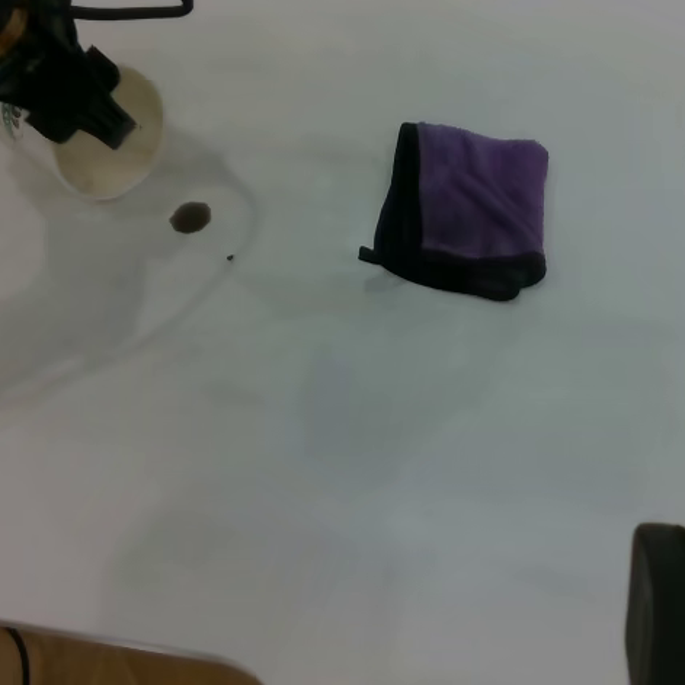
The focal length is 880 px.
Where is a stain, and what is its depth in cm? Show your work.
Location: (191, 218)
Endpoints: (170, 218), (210, 218)
Span in pixels = 210 - 170 = 40 px
True span ≈ 2.6 cm
Distance = focal length * true span / span in pixels = 880 * 2.6 / 40 = 57.2 cm
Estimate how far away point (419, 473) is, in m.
0.50
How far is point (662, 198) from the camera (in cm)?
60.7
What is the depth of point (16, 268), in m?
0.57
